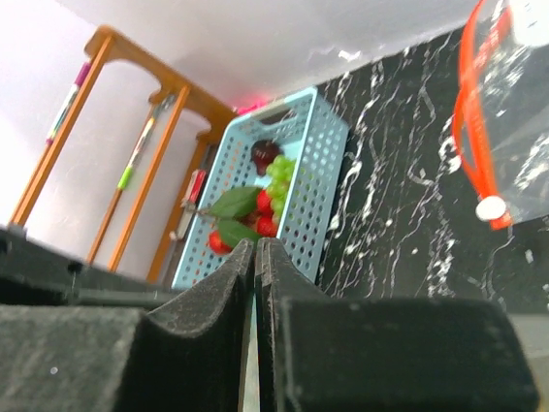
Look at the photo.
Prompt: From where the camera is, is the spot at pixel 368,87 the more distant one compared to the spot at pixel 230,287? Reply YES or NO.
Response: YES.

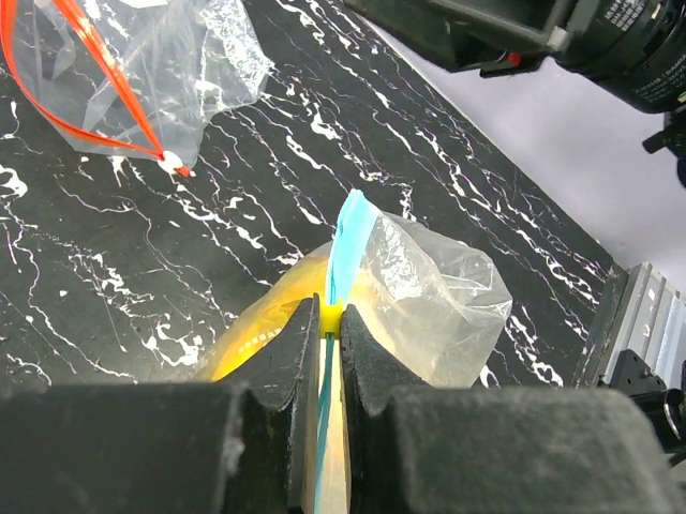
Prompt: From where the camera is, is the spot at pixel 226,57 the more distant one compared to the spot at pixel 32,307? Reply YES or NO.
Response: YES.

